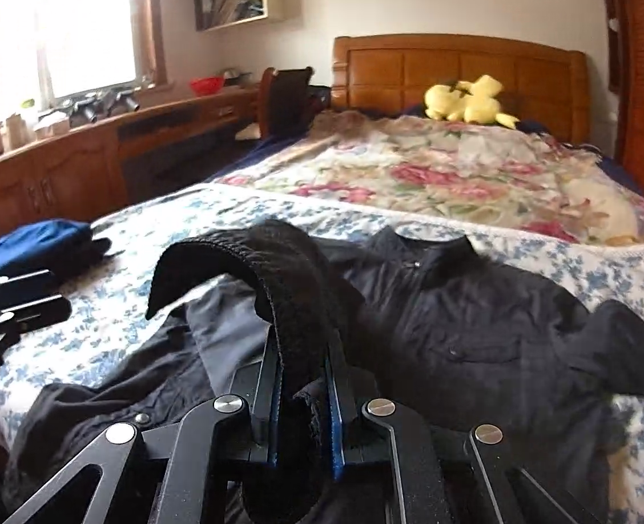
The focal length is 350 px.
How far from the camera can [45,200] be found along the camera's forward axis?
93.0 centimetres

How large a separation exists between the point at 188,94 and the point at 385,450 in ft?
7.38

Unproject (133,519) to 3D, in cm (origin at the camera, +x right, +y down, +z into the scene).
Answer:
(-3.6, 5.2, 4.8)

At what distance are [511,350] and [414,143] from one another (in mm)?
1174

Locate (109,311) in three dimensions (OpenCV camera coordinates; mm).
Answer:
(-323, 79, 464)

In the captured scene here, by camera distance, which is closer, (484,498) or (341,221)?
(484,498)

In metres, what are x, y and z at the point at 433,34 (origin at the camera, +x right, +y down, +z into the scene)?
(0.625, -1.216, 1.541)

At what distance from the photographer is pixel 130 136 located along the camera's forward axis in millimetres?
1238

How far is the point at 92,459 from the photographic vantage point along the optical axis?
0.05 m

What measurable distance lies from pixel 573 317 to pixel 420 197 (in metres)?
0.52

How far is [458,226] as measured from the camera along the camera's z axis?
0.67 metres

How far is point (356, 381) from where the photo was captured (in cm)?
9.3

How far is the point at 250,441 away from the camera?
0.238ft

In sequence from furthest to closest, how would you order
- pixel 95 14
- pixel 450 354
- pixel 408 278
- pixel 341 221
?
pixel 95 14 > pixel 341 221 > pixel 408 278 > pixel 450 354

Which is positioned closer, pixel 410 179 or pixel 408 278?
pixel 408 278

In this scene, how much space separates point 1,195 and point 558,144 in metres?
2.20

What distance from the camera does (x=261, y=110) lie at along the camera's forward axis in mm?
1340

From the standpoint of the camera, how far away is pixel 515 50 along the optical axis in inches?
53.83

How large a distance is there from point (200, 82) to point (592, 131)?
7.182ft

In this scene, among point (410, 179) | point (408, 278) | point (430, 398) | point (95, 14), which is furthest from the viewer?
point (95, 14)

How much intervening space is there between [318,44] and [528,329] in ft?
6.66

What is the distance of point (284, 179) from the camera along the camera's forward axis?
1.00 m

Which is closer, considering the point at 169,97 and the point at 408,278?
the point at 408,278
